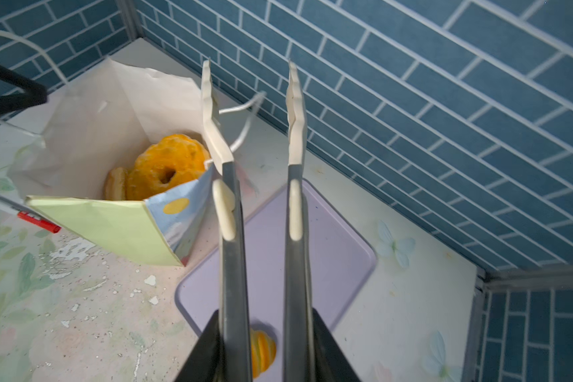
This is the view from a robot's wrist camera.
Along the tool axis, the ridged orange-yellow roll seen at (261, 343) sits beyond the tool tip by 17.6 centimeters.
In the tool frame, the paper bag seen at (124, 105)'s up/down displacement from the approach line is 4.5 centimeters up.
Aligning the TCP with the paper bag requires a shift to the left.
Along the tool axis, the paper bag sits beyond the tool tip by 29.3 centimeters.
To point right at the ridged orange-yellow roll seen at (261, 343), I need to shift 0.2 centimeters to the right and 30.7 centimeters down.
